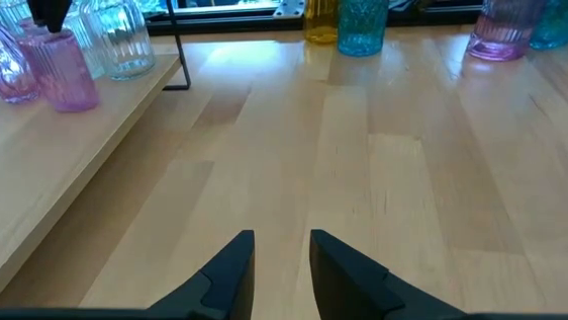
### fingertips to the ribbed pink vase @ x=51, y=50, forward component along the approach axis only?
The ribbed pink vase @ x=51, y=50: 22.7 cm.

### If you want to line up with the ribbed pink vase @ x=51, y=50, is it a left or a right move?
The ribbed pink vase @ x=51, y=50? left.

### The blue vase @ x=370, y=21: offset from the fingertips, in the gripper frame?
The gripper should go 14.6 cm right, 11.2 cm up and 37.9 cm forward.

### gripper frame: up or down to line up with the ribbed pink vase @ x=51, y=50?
Go up.

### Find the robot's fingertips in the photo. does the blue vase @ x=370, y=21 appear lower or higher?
The blue vase @ x=370, y=21 is higher in the photo.

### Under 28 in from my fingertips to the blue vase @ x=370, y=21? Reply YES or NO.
YES

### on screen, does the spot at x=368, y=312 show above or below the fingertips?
The spot at x=368, y=312 appears below the fingertips in the photo.

